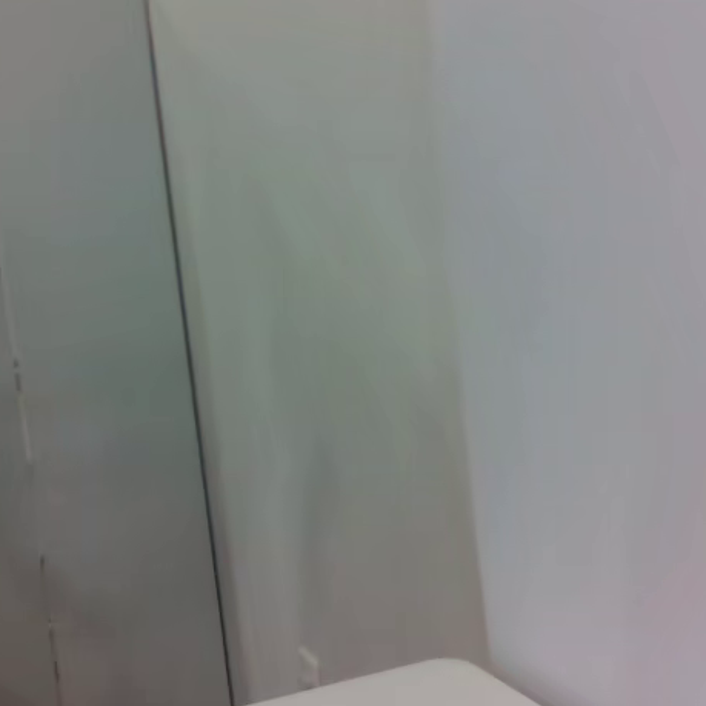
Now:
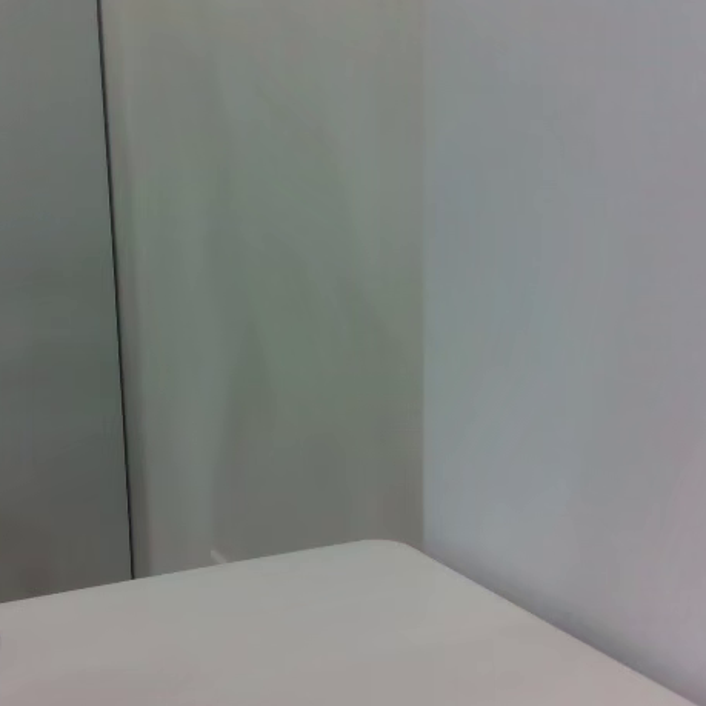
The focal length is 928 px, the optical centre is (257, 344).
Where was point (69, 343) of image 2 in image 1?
[150, 446]
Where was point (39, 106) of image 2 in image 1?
[108, 226]
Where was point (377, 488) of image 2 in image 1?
[444, 601]
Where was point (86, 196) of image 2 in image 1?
[158, 305]
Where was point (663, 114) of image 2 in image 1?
[661, 262]
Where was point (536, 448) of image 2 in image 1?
[582, 575]
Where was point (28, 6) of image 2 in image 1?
[93, 135]
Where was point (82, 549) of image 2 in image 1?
[176, 648]
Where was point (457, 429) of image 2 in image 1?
[509, 551]
